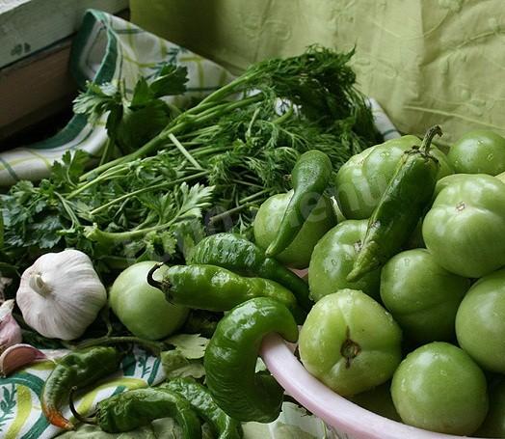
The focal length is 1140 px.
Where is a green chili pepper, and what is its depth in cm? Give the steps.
Pixel: (399, 206)
Edge pixels: (355, 280), (439, 127)
Size in pixels = √((439 - 355)² + (280 - 127)²) = 175 px
Physical size ≈ 10.4 cm
Depth = focal length · physical size / size in pixels = 1140 · 10.4 / 175 = 67.7 cm
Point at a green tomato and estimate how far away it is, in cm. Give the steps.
Pixel: (375, 176)
Edge pixels: (336, 199), (434, 146)
Size in pixels = √((434 - 336)² + (199 - 146)²) = 111 px
Physical size ≈ 7.1 cm
Depth = focal length · physical size / size in pixels = 1140 · 7.1 / 111 = 72.9 cm
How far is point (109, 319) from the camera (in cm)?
91.3
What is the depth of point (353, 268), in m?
0.685
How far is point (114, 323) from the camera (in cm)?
91.5
